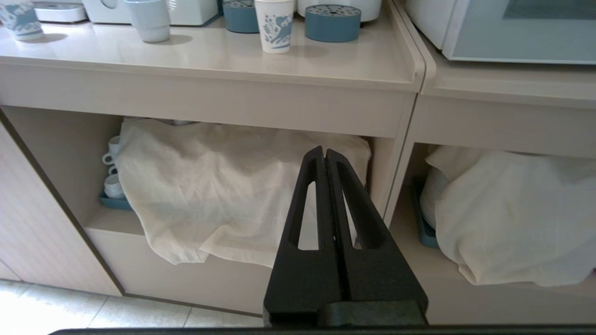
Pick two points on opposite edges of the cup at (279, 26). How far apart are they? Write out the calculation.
Physical span ≈ 5.8 cm
Edge pixels: (259, 26), (291, 26)
Span in pixels = 291 - 259 = 32 px
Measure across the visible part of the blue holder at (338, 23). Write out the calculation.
Physical span ≈ 11.2 cm
Edge pixels: (305, 23), (360, 23)
Span in pixels = 360 - 305 = 55 px
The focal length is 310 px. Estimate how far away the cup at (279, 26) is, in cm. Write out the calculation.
Distance from the camera = focal length * physical span / span in pixels = 310 * 5.8 / 32 = 56.2 cm
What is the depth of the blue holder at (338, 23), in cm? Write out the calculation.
Distance from the camera = focal length * physical span / span in pixels = 310 * 11.2 / 55 = 63.1 cm
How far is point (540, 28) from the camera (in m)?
0.483
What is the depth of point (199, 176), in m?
0.810
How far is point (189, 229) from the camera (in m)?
0.857
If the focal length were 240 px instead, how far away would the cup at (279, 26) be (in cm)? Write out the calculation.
Distance from the camera = focal length * physical span / span in pixels = 240 * 5.8 / 32 = 43.5 cm
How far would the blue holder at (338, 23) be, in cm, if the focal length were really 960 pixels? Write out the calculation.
Distance from the camera = focal length * physical span / span in pixels = 960 * 11.2 / 55 = 195.5 cm
